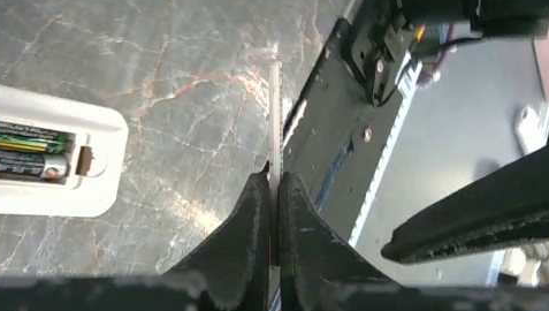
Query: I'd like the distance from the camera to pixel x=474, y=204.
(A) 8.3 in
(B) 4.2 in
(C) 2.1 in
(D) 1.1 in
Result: B
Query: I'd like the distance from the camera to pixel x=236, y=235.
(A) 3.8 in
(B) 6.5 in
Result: A
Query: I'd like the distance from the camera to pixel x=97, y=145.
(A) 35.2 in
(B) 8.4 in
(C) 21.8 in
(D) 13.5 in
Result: B
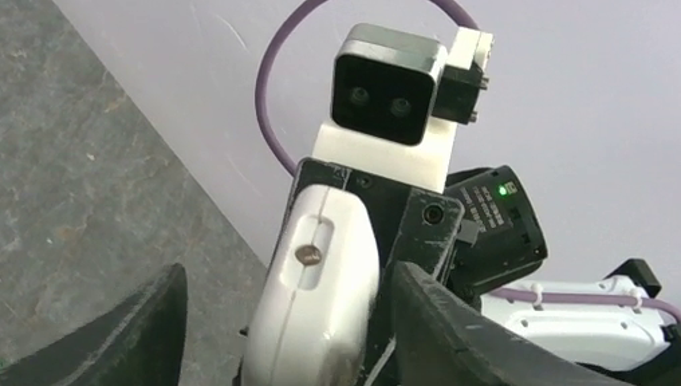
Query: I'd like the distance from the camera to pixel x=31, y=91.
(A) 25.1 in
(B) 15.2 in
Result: A
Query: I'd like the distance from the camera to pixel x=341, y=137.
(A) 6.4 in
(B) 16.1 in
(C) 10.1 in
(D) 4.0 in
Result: C
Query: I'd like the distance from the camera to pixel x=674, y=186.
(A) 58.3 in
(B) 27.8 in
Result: B
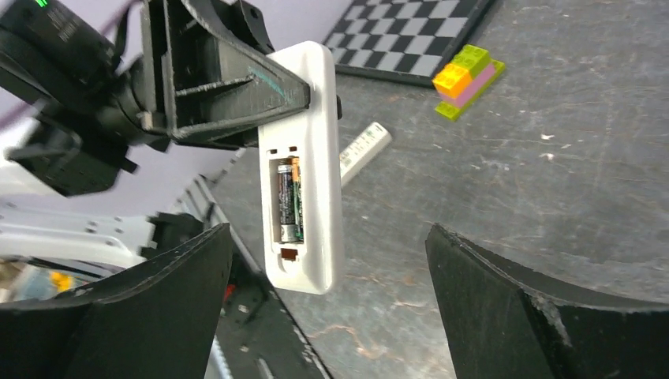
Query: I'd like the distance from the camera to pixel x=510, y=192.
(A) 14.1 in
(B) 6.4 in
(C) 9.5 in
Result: A
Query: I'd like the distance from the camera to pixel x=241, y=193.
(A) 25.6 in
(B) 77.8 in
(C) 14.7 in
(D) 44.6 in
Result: A
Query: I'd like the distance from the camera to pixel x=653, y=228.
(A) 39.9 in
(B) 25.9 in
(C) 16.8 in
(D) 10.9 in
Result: D
